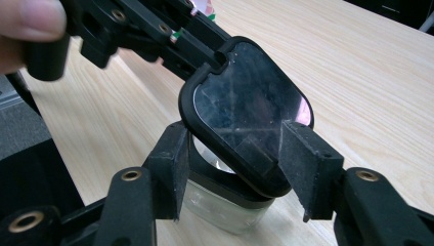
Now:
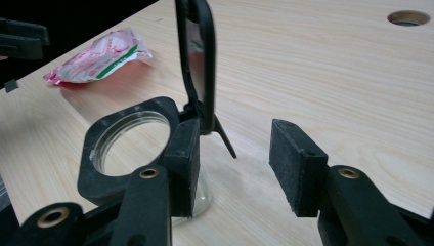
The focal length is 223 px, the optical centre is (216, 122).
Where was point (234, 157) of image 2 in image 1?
hidden
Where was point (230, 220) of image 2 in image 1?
[302, 221]
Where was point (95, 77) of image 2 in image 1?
hidden
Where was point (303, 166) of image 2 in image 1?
on the gripper
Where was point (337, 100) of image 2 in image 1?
[399, 131]
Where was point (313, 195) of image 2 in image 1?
on the gripper
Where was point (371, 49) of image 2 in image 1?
[430, 91]
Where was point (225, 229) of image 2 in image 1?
[297, 228]
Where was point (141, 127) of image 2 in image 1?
hidden
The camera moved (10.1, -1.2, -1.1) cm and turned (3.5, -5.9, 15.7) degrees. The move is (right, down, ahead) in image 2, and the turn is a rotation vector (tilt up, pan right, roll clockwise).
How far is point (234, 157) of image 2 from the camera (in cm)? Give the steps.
Match in image 1: hidden, so can't triangulate
Estimated depth ≈ 21.7 cm
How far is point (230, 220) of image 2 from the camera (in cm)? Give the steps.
Match in image 1: (302, 221)
Lens distortion: small
Corrected for the turn = (302, 221) rotated by (-3.5, 5.9, -15.7) degrees = (360, 211)
Parallax in x = 360 - 230 = 130 px
Pixels from centre = 360 - 216 = 144 px
Depth = (focal length * move right - pixels from centre * move ahead) / parallax = (223 * 10.1 - 144 * (-1.1)) / 130 = (2252.3 - (-158.4)) / 130 = 2410.7 / 130 = 18.5 cm
